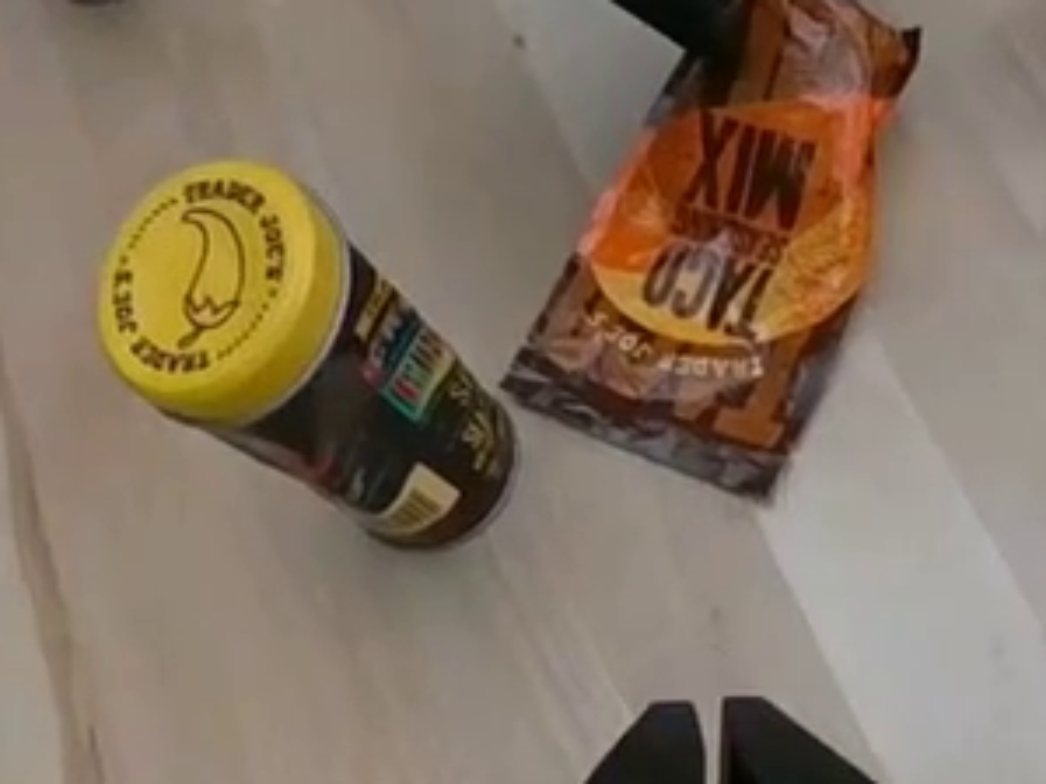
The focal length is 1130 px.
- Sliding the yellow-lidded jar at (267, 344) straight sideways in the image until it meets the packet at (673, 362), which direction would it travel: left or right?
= right
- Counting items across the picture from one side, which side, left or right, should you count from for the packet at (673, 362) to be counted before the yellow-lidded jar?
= right
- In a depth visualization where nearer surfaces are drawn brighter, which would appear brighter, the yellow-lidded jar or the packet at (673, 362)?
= the yellow-lidded jar
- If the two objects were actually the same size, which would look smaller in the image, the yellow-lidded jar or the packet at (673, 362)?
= the packet
